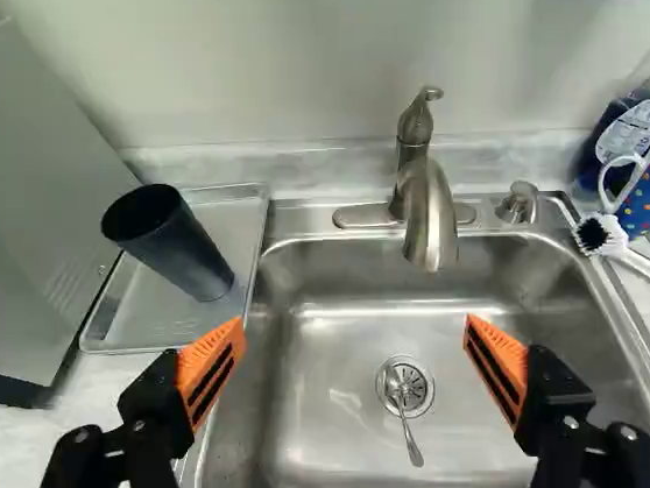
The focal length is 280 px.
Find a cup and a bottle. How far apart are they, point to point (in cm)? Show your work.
Cup: pixel (179, 253), depth ≈ 33.2 cm
Bottle: pixel (629, 131), depth ≈ 40.3 cm
Difference in the image plane ≈ 64.5 cm
Depth difference = 40.3 - 33.2 = 7.1 cm
Distance = √(difference in the image plane² + depth difference²) = √(64.5² + 7.1²) = 64.9 cm
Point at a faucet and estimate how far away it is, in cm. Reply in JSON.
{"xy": [423, 200], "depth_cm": 25.6}
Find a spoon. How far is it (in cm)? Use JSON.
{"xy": [411, 437], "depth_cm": 49.8}
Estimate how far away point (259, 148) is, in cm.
50.4
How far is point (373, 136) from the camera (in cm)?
50.3
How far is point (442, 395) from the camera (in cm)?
53.7
